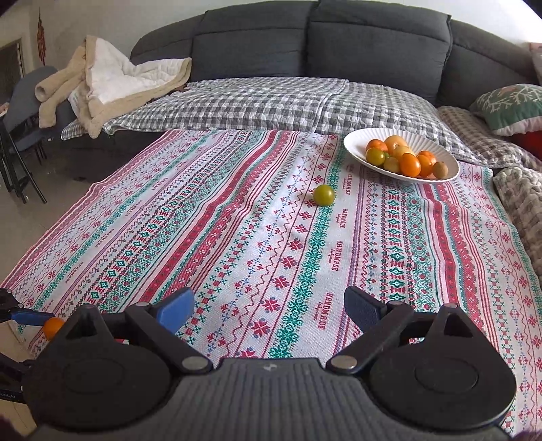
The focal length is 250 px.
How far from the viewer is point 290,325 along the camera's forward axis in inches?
8.05

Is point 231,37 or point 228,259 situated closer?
point 228,259

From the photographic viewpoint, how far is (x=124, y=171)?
473mm

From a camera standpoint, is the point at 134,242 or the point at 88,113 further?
the point at 88,113

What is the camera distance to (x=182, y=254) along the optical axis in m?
0.277

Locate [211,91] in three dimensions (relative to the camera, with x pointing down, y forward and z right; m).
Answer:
(-0.471, 0.750, -0.194)

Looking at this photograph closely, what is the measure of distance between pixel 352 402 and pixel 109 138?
1.046m

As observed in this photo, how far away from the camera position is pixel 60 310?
0.706 feet

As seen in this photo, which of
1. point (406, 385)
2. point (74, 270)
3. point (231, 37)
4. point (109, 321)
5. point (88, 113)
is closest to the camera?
point (406, 385)

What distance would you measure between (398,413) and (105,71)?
1.569m

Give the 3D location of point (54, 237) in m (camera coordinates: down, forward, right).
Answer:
(0.013, 0.322, -0.377)

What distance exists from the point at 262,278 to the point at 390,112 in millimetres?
481

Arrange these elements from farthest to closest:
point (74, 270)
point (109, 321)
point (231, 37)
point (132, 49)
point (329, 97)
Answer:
1. point (132, 49)
2. point (231, 37)
3. point (329, 97)
4. point (74, 270)
5. point (109, 321)

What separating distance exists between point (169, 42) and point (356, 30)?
99.0cm

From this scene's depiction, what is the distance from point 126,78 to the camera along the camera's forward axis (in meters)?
0.969

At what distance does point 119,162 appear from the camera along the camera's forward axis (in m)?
0.840

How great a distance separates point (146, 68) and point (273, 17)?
72.4cm

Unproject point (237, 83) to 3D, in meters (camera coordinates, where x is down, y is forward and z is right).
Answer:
(-0.562, 0.847, -0.120)

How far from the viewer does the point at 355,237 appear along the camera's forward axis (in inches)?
11.13

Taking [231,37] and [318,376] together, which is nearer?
[318,376]

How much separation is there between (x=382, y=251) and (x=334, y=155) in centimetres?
23.5

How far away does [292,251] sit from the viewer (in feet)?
0.908

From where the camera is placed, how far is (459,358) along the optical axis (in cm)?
4.6
